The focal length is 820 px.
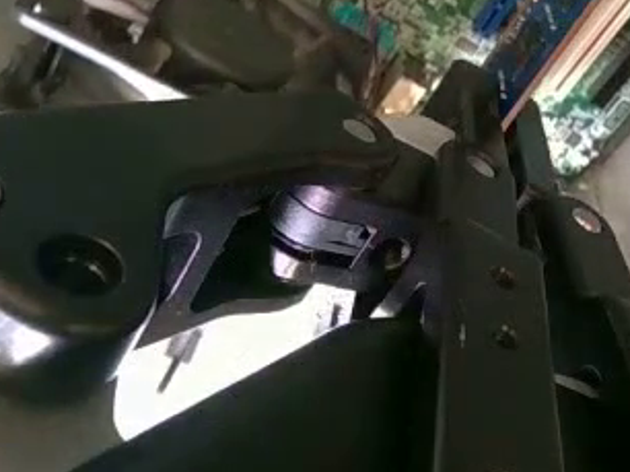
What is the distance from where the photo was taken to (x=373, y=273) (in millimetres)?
116

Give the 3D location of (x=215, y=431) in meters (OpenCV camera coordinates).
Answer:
(-0.008, 0.016, 0.071)

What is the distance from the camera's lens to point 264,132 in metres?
0.103

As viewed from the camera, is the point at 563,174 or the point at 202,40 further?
the point at 563,174

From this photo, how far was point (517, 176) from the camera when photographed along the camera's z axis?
0.133 metres

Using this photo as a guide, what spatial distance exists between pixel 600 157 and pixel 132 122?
30.6cm

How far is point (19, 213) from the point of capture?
77 mm

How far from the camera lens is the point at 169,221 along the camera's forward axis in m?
0.088

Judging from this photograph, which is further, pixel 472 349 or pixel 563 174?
pixel 563 174

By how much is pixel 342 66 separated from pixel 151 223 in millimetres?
195

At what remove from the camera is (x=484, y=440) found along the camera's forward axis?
2.71 inches

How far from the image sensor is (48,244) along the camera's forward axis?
76 mm

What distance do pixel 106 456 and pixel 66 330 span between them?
0.011 m

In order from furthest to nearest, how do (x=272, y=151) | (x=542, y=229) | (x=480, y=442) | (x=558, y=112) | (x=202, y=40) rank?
(x=558, y=112) → (x=202, y=40) → (x=542, y=229) → (x=272, y=151) → (x=480, y=442)

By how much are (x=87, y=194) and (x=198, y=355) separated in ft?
1.338

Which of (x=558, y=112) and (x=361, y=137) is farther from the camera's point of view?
(x=558, y=112)

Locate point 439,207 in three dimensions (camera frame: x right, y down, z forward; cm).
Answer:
(1.7, -0.4, 10.8)

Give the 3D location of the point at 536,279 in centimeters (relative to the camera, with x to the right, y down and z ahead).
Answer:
(2.6, 0.5, 9.3)

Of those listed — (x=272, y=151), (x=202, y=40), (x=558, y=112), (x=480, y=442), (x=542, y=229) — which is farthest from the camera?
(x=558, y=112)

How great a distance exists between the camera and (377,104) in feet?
1.101

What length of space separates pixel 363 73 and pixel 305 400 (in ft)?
0.681

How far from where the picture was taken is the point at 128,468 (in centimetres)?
6.5

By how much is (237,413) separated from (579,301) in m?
0.050
